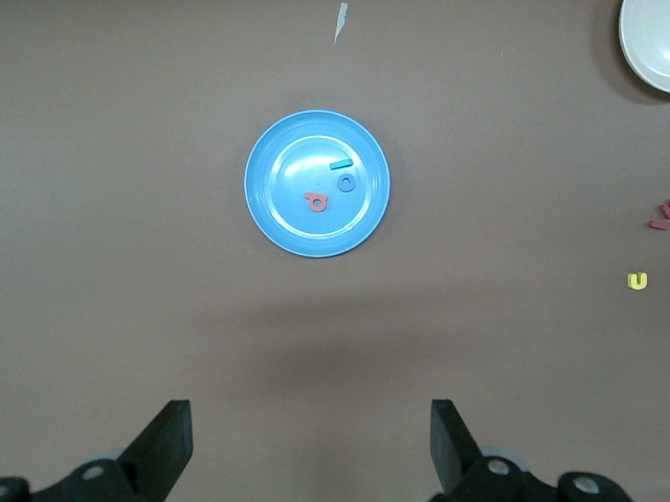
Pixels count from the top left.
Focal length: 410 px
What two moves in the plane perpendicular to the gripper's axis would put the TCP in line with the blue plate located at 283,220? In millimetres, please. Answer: 68 left / 76 up
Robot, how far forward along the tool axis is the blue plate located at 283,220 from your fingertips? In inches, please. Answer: 16.4
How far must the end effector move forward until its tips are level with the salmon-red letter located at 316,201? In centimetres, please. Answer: 41.7
